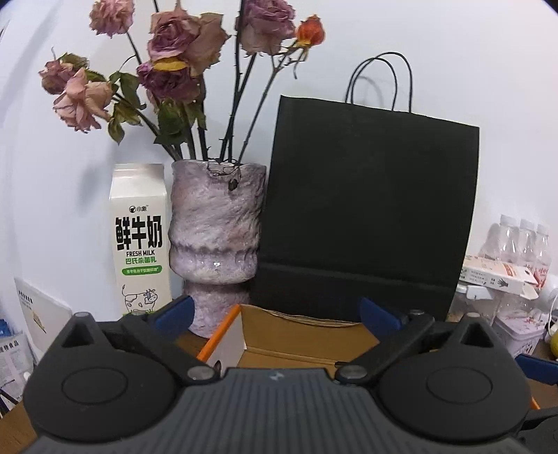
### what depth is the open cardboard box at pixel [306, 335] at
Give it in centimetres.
30.4 cm

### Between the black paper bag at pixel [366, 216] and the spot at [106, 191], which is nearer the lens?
the black paper bag at pixel [366, 216]

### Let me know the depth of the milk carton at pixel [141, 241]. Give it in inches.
11.0 in

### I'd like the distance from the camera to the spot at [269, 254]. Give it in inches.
12.1 in

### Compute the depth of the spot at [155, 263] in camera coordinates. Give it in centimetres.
29.4 cm

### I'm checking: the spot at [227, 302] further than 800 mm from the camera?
no

